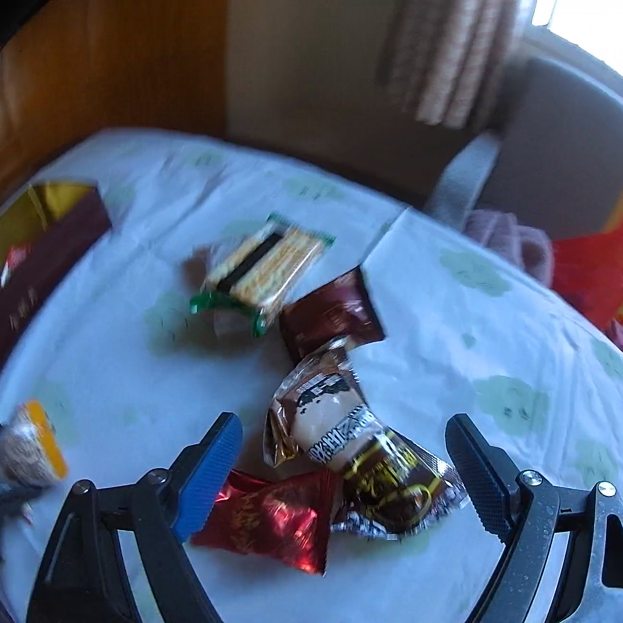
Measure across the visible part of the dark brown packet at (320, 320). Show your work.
Actual span ≈ 5.7 cm
Opposite edges: (281, 335), (371, 302)
Span in the image = √((371 - 281)² + (335 - 302)²) = 96 px
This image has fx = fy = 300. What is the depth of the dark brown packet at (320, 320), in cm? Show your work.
Depth = focal length × actual span / span in the image = 300 × 5.7 / 96 = 17.8 cm
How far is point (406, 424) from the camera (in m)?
0.166
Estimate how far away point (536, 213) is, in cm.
66.0
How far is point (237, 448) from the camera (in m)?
0.105
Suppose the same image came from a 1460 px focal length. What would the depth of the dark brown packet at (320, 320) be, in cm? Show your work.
Depth = focal length × actual span / span in the image = 1460 × 5.7 / 96 = 86.7 cm
